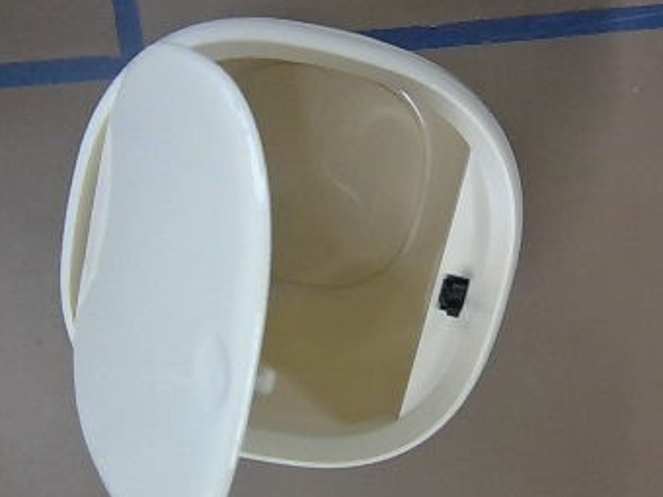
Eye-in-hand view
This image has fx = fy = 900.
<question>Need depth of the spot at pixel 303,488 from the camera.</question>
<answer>435 millimetres.</answer>
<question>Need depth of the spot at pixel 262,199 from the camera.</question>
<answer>170 millimetres.</answer>
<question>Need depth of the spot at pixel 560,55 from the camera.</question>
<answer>375 millimetres.</answer>
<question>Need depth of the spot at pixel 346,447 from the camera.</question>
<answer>281 millimetres.</answer>
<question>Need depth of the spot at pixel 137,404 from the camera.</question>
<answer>218 millimetres.</answer>
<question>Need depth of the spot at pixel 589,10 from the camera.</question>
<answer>370 millimetres.</answer>
